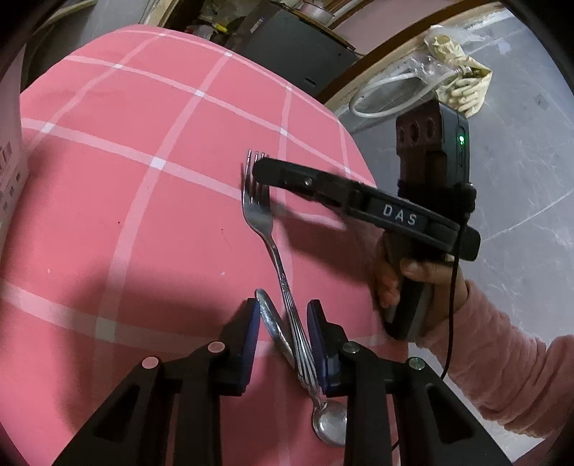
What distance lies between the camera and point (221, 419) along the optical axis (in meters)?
0.08

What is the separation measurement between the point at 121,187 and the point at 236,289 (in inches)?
3.60

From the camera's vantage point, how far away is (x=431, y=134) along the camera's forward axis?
11.5 cm

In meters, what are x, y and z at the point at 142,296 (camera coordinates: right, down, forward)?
(-0.066, 0.022, 0.087)

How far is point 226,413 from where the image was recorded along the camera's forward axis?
8.7 cm

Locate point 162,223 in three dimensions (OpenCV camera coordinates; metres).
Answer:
(-0.067, -0.014, 0.109)

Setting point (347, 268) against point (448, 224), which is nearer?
point (448, 224)

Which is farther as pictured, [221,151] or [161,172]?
[221,151]

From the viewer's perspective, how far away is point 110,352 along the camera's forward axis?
0.219 ft

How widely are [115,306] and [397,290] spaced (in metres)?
0.20

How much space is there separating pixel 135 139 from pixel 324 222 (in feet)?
0.55

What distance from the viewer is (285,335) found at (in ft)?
0.41

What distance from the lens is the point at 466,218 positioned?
11.4 centimetres

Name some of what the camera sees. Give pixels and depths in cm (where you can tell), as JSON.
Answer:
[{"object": "steel fork", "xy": [258, 216], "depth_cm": 15.4}, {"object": "pink checked tablecloth", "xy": [126, 200], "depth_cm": 9.8}, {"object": "steel spoon", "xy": [328, 423], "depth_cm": 11.6}, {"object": "white box", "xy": [9, 150]}]

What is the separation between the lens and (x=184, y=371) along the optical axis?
0.205 feet

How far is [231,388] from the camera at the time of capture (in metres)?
0.06

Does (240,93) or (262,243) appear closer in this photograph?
(262,243)

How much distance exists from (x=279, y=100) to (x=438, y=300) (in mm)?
285
